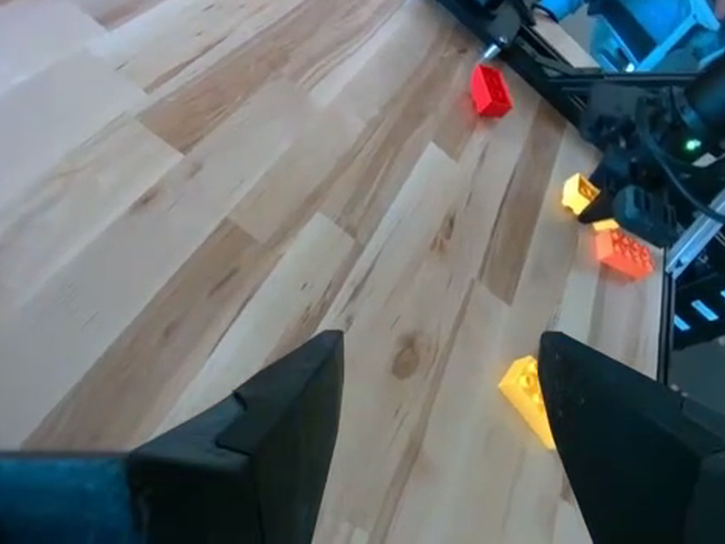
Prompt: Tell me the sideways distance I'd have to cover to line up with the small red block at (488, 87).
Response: right by 7.2 cm

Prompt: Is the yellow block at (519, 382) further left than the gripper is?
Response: no

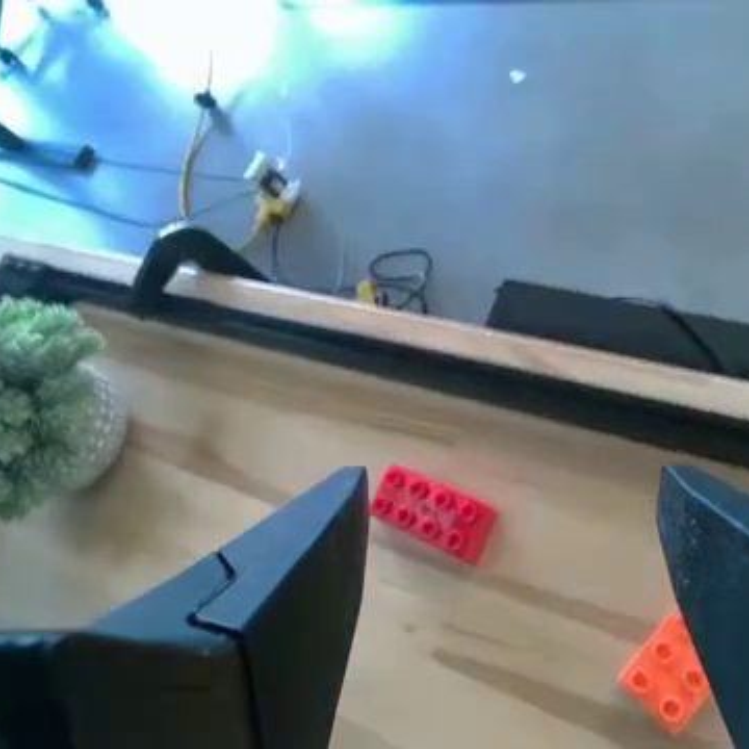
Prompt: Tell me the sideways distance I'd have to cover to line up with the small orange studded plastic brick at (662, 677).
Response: right by 8.0 cm

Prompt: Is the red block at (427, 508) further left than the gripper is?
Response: yes

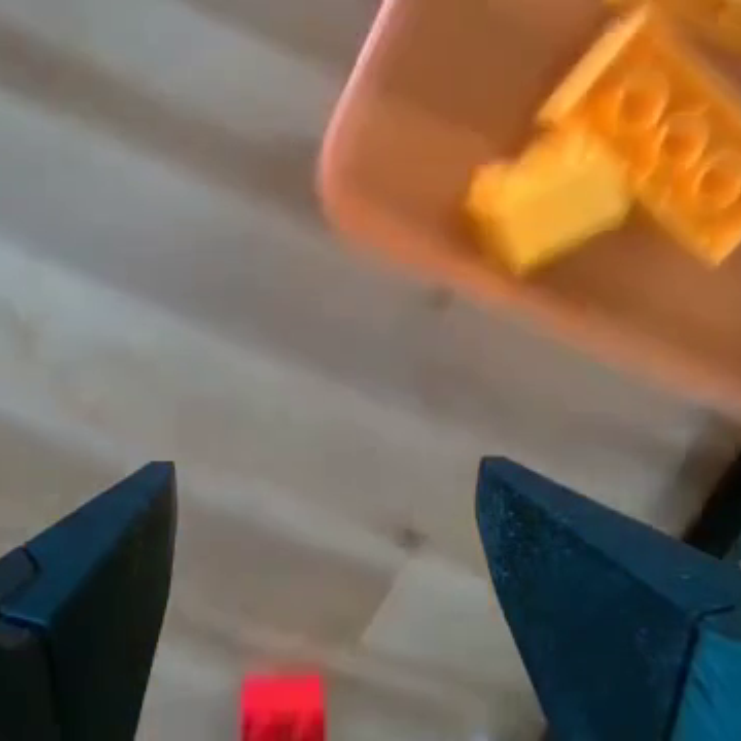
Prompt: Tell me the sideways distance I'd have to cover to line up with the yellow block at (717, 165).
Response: right by 11.3 cm

